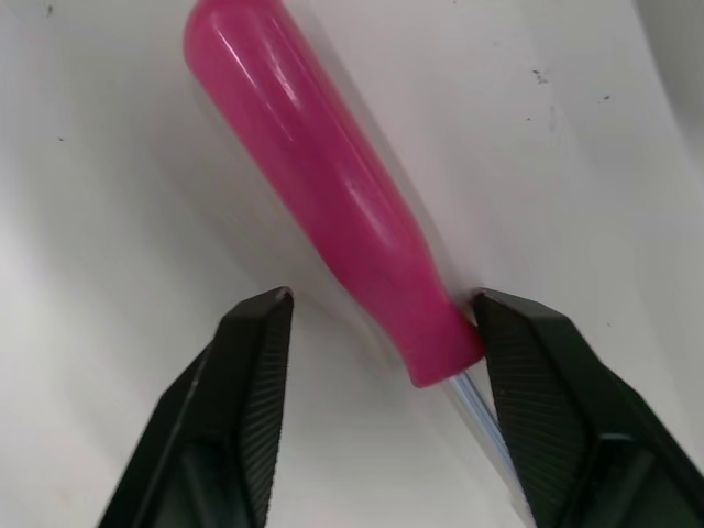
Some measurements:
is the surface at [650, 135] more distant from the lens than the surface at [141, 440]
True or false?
True
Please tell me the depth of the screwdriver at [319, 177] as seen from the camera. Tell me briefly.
81mm, roughly.
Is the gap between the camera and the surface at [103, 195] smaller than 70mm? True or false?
False
